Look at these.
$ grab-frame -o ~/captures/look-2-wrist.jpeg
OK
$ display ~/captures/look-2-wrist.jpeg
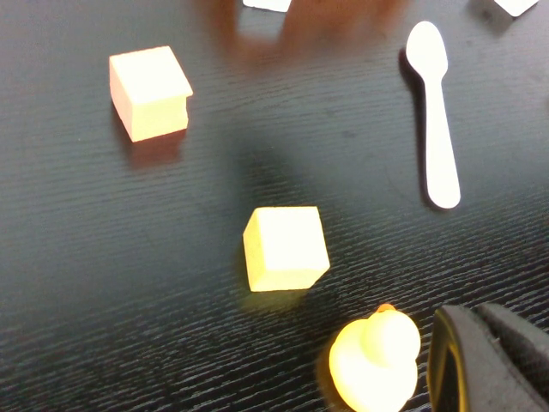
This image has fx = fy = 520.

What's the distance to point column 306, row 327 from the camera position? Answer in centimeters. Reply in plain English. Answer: That's 29.8 centimeters.
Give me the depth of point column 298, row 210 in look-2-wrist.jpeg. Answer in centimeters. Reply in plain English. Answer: Close to 28.6 centimeters.
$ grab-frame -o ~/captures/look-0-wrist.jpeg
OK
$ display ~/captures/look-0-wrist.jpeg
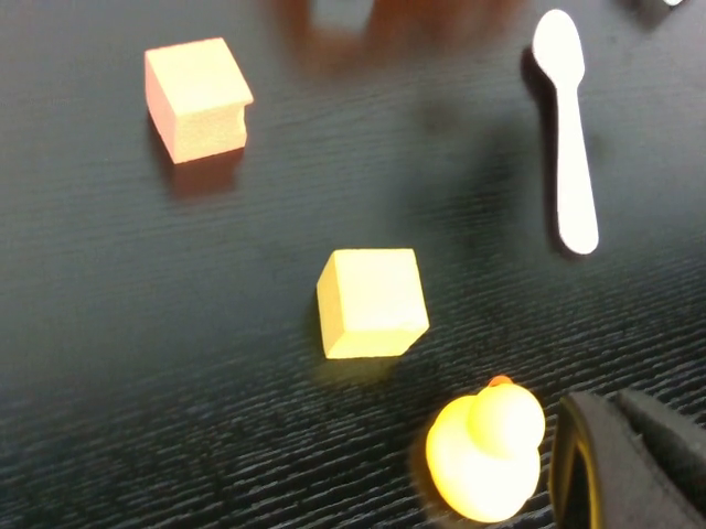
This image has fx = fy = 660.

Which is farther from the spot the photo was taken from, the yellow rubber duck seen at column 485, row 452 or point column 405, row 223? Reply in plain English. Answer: Point column 405, row 223 lies farther out.
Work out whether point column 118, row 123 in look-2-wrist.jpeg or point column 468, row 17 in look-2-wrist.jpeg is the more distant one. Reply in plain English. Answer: Point column 468, row 17 in look-2-wrist.jpeg, I'd say.
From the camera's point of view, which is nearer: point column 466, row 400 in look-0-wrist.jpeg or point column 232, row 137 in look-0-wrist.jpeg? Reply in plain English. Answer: Point column 466, row 400 in look-0-wrist.jpeg, I think.
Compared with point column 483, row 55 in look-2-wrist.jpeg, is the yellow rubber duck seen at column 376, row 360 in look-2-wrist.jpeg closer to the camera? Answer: Yes
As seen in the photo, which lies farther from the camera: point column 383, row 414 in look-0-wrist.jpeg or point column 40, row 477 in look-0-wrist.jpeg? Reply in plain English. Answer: That's point column 383, row 414 in look-0-wrist.jpeg.
